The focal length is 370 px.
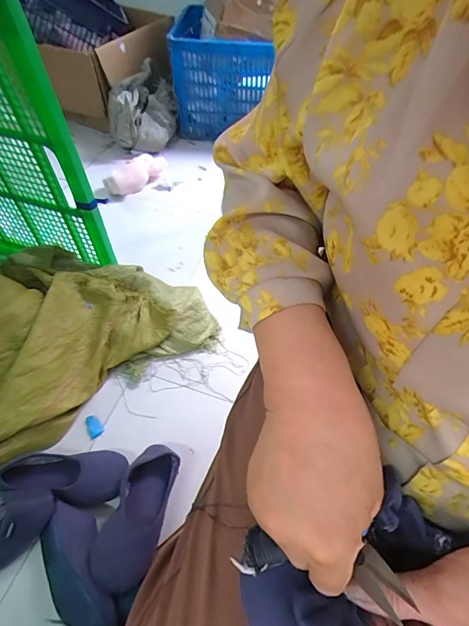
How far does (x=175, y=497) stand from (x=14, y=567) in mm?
301

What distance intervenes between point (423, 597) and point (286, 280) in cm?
20.1

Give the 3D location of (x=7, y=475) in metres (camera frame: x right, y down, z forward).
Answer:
(-0.444, 0.318, 0.730)

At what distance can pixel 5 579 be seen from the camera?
66.1 centimetres

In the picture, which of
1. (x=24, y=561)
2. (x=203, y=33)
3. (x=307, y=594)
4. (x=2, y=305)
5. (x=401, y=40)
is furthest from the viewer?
(x=203, y=33)

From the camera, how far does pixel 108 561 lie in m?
0.569

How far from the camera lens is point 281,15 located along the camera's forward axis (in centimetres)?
20.4

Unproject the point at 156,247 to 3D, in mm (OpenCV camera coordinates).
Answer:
(-286, -238, 1358)

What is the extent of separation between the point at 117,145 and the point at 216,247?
145.6 centimetres

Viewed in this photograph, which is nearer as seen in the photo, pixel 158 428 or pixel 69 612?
pixel 69 612

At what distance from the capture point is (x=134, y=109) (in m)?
1.412

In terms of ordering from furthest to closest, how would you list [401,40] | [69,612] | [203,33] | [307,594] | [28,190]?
1. [203,33]
2. [28,190]
3. [69,612]
4. [307,594]
5. [401,40]

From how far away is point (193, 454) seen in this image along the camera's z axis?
31.07 inches

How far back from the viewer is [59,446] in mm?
797

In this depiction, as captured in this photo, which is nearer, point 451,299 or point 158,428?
point 451,299

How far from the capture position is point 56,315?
85.7 cm

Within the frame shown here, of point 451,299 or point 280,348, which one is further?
point 280,348

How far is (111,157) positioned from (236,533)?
1624mm

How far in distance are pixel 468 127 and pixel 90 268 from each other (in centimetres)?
97.2

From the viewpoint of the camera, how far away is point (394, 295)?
0.644 ft

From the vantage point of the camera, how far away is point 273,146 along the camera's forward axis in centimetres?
27.6

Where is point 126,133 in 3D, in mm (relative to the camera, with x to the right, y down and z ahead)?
(-423, -701, 1455)

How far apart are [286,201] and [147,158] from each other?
4.269ft
